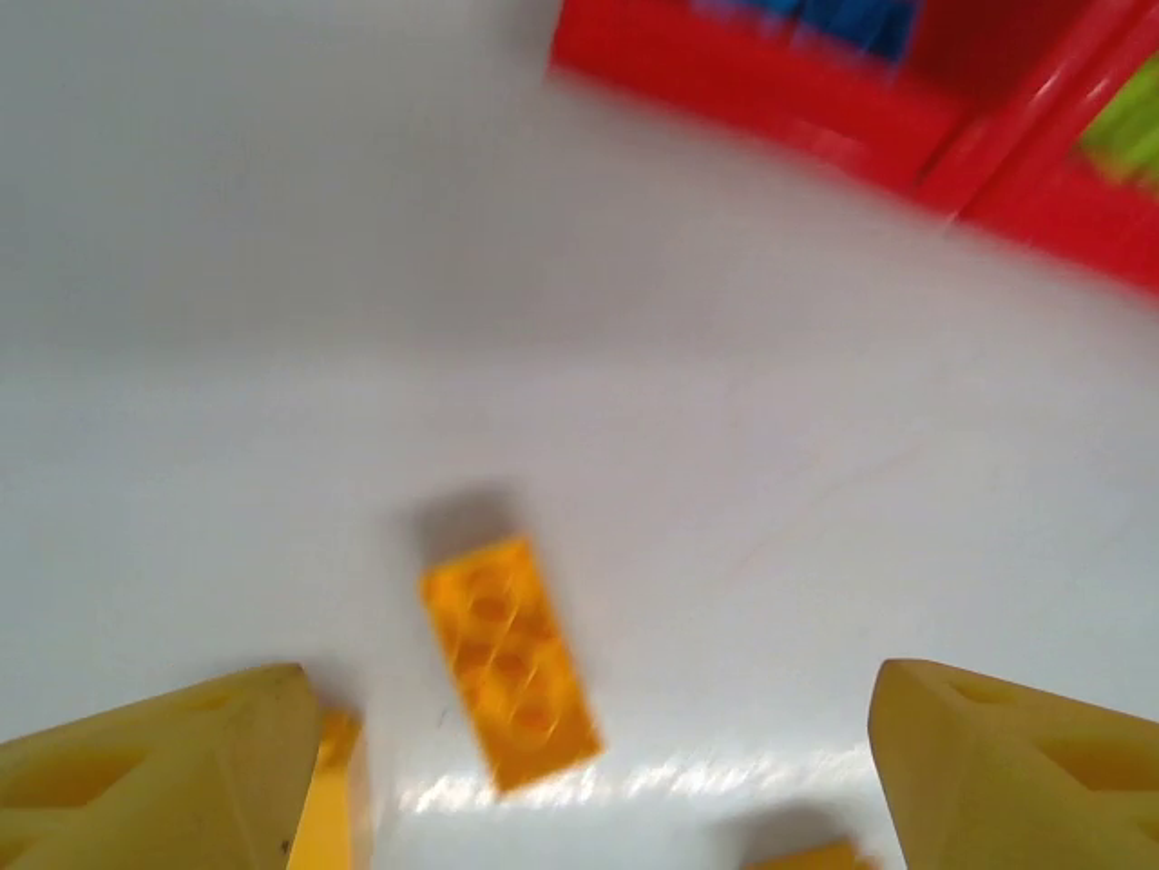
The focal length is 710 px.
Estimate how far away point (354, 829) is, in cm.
18.0
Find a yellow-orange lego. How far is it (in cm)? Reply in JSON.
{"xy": [509, 660], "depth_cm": 18.9}
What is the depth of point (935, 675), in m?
0.083
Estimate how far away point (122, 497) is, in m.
0.195
